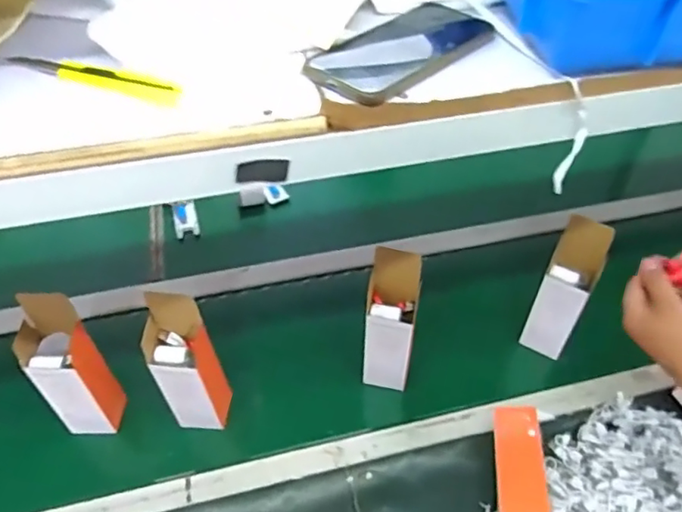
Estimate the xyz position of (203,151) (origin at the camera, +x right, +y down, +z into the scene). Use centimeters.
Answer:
(-9.6, -7.3, 41.5)

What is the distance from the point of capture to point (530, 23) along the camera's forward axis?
431 mm

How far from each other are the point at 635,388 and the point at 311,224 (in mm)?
649

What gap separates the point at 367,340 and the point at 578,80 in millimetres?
456

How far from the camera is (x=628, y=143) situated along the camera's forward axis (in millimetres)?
1524

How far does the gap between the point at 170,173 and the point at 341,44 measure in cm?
16.7

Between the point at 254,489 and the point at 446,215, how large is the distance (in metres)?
0.646

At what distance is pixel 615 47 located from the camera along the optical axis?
0.411 metres

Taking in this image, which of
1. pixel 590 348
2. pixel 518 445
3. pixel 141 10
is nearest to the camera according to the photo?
pixel 141 10

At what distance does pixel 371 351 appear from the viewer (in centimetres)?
81.3

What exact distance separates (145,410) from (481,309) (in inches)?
22.09

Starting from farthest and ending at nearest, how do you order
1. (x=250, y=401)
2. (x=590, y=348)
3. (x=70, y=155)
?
1. (x=590, y=348)
2. (x=250, y=401)
3. (x=70, y=155)

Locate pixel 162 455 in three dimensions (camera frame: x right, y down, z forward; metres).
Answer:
(-0.263, 0.295, 0.878)

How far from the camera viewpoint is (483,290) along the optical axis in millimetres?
990

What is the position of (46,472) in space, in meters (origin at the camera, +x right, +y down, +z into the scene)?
(-0.451, 0.332, 0.922)

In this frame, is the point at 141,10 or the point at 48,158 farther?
the point at 141,10

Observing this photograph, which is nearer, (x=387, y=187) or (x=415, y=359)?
(x=415, y=359)

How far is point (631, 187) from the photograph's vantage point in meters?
1.596

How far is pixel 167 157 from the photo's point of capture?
0.413 m

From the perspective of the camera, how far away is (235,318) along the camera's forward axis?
950mm

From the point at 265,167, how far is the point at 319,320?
54.3cm

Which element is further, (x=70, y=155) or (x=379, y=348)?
(x=379, y=348)

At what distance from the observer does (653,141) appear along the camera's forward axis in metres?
1.495
